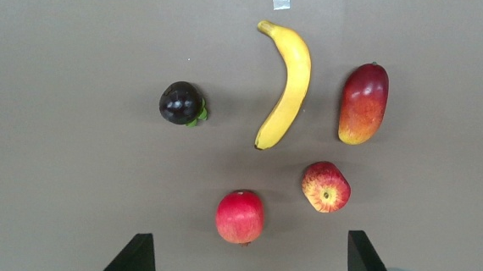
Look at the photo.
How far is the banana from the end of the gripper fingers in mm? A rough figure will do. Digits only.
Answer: 334
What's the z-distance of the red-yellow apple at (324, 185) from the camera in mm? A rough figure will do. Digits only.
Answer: 472
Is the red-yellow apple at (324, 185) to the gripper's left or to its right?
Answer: right
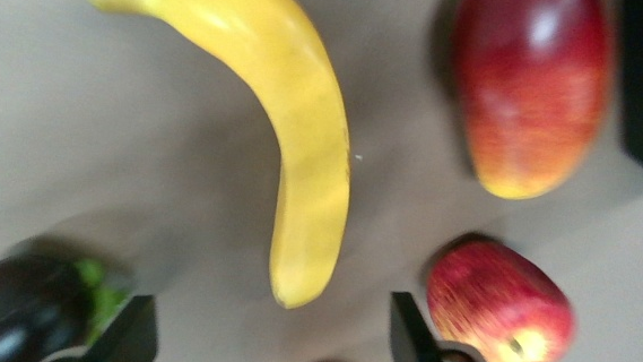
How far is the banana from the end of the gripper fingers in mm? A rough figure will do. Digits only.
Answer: 119
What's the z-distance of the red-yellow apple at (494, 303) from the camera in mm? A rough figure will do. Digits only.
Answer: 229
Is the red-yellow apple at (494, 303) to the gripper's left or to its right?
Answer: right
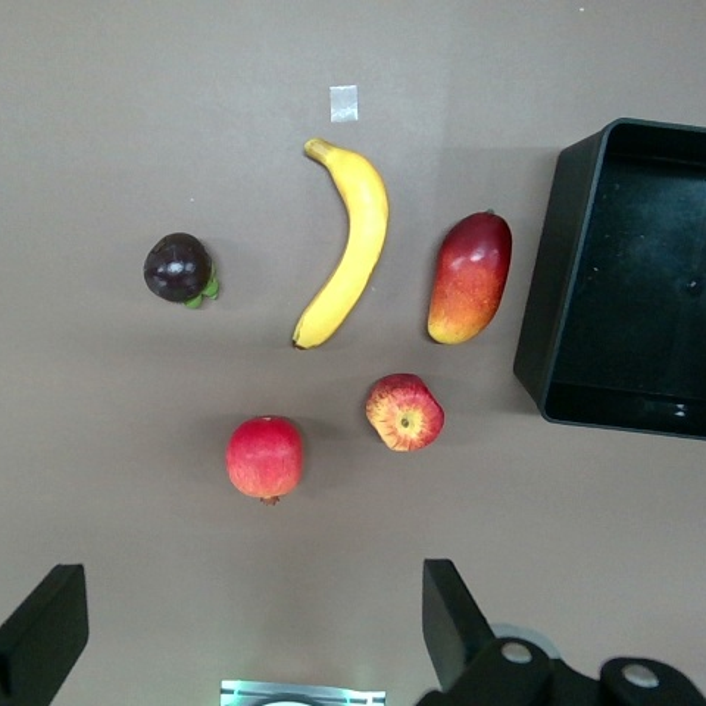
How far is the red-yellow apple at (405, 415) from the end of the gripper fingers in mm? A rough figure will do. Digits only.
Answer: 369
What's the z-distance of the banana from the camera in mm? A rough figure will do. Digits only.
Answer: 494
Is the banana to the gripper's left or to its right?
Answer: right
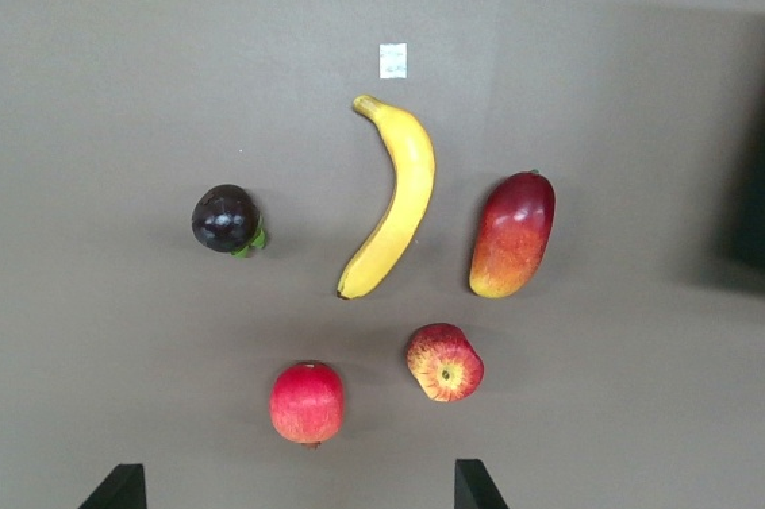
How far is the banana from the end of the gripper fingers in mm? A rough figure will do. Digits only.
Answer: 356
